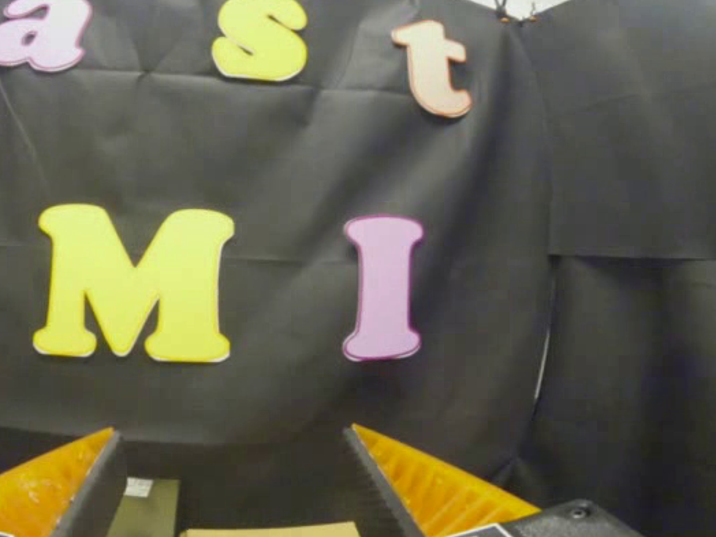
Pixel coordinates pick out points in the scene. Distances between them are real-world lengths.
The point at <213, 521> and the point at <467, 390> are 0.602m apart.
Going straight from the point at <200, 458> to the point at <469, 81> covers 1.068m.
Judging by eye, the point at <213, 521> is 0.699m from the camera.
The 3D distance between the point at <242, 111> and the point at <601, 226> comes to 0.793m.
The camera's distance to the point at <601, 226> comes out to 0.851m.
Between the point at <469, 81> and the point at <200, 458>, the one more in the foreground is the point at <200, 458>.
